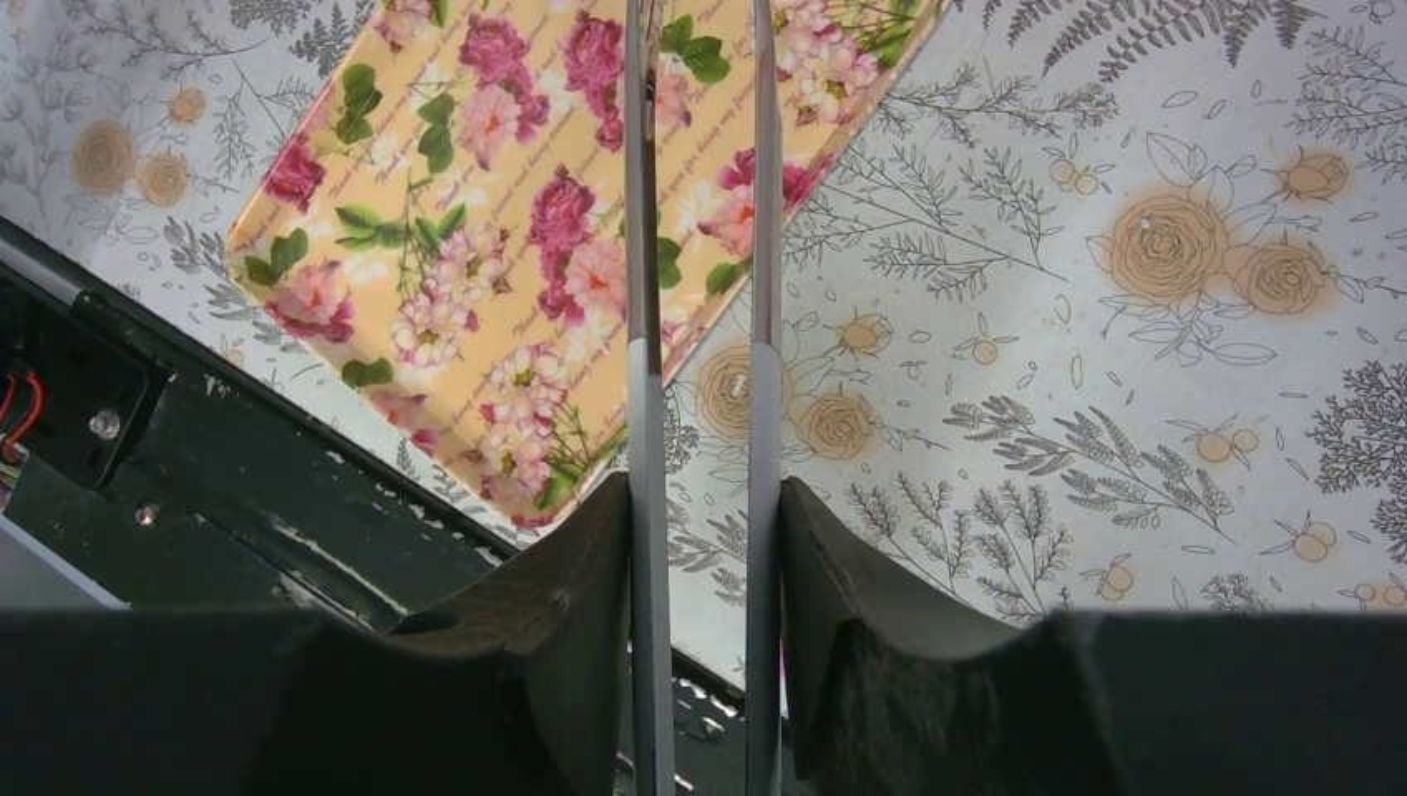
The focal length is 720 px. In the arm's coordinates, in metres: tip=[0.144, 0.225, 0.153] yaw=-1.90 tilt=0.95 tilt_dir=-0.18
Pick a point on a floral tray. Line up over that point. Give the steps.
Floral tray: at (427, 252)
Going straight down, the gripper lands at: (786, 472)
Offset right in the picture ~ -0.161 m
Offset up in the picture ~ 0.099 m
Picture right, in the arm's axes = (cos(yaw), sin(yaw)) = (cos(-1.90), sin(-1.90)) = (-0.323, -0.946)
Picture up, in the arm's axes = (-sin(yaw), cos(yaw)) = (0.946, -0.323)
Move = offset right * picture right + offset up * picture up = -0.161 * (-0.323, -0.946) + 0.099 * (0.946, -0.323) = (0.146, 0.120) m
Target = tip + move = (0.144, 0.225) + (0.146, 0.120) = (0.290, 0.345) m
Distance to move = sqrt(0.146**2 + 0.120**2) = 0.189 m
Lined up before the move (within 0.02 m)? 0.189 >= 0.02, so no
